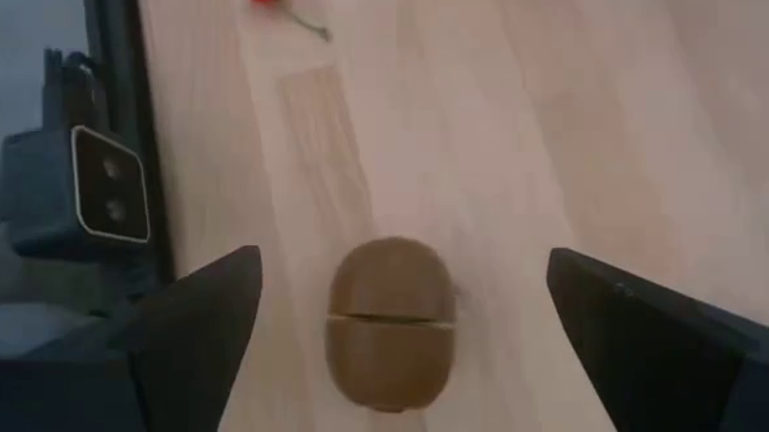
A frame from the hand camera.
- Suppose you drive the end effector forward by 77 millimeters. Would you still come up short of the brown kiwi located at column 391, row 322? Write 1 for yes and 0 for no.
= 0
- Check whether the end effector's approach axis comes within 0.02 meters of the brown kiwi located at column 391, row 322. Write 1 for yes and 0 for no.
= 0
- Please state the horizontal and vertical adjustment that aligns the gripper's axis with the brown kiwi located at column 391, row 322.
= left by 4 millimeters; down by 46 millimeters
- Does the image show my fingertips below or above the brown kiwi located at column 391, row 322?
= above
